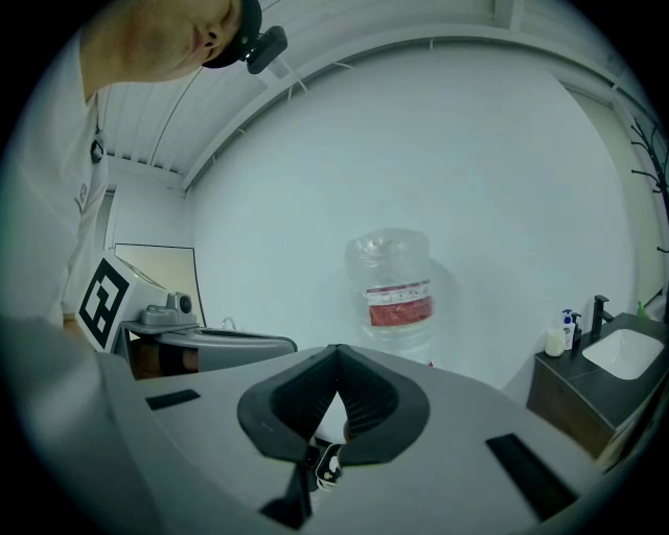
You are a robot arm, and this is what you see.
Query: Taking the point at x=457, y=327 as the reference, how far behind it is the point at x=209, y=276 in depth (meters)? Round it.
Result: 0.75m.
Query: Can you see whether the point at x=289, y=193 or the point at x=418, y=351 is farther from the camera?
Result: The point at x=289, y=193.
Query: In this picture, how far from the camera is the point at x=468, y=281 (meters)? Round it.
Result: 0.48m.
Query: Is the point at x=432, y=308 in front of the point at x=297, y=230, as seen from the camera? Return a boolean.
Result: True
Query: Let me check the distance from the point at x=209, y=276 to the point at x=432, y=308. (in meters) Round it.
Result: 1.68m.
